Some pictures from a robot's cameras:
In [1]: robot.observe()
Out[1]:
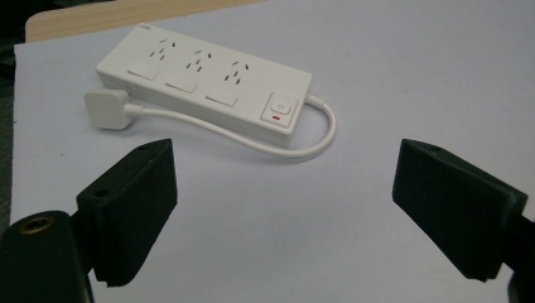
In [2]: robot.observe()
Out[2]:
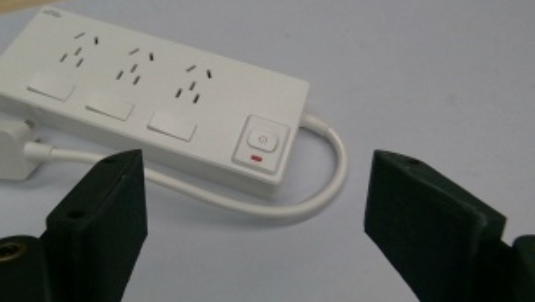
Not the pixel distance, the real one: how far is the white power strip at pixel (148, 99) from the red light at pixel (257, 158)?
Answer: 3.3 inches
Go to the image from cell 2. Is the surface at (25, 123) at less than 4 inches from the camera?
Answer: no
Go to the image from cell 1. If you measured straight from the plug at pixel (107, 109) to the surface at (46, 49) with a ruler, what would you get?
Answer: 6.2 inches
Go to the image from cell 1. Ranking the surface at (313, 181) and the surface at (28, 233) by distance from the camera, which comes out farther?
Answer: the surface at (313, 181)
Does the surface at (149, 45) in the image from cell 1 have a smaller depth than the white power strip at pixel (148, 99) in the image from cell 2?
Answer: no
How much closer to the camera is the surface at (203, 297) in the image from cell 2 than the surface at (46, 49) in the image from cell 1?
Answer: 4.4 inches
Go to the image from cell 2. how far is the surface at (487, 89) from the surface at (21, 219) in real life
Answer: 13.9 inches
